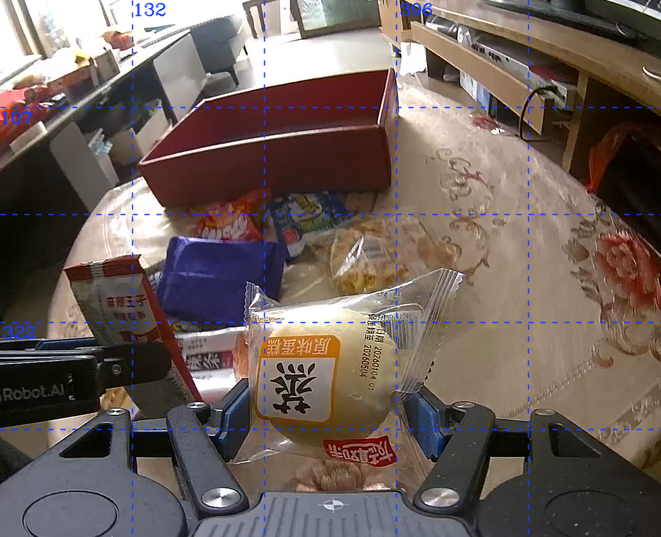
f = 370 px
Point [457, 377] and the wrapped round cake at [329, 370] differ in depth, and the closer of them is the wrapped round cake at [329, 370].
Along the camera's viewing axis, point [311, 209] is 0.334 m out.
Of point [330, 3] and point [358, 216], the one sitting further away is point [330, 3].
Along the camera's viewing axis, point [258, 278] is 0.284 m out.
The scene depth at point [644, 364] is 0.189 m.
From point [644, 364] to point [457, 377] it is 0.148 m.
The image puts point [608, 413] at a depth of 0.178 m.
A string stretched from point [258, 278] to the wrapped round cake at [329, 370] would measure 0.185 m.
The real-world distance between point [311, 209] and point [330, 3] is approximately 2.764 m.
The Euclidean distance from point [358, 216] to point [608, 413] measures 0.263 m.
